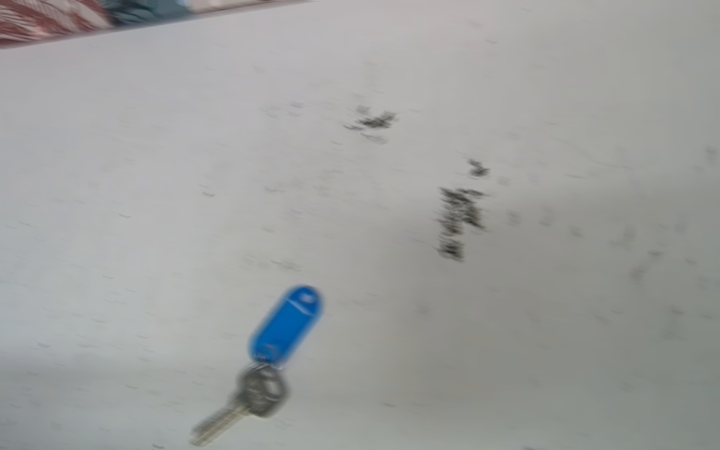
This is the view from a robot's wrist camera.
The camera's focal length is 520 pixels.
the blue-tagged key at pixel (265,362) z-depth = 11 inches
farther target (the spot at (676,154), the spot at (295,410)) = The spot at (676,154)
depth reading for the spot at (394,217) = 13 inches
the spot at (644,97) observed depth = 13 inches
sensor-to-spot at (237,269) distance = 13 inches
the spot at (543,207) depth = 12 inches
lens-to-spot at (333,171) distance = 14 inches
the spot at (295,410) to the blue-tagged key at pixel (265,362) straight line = 1 inch
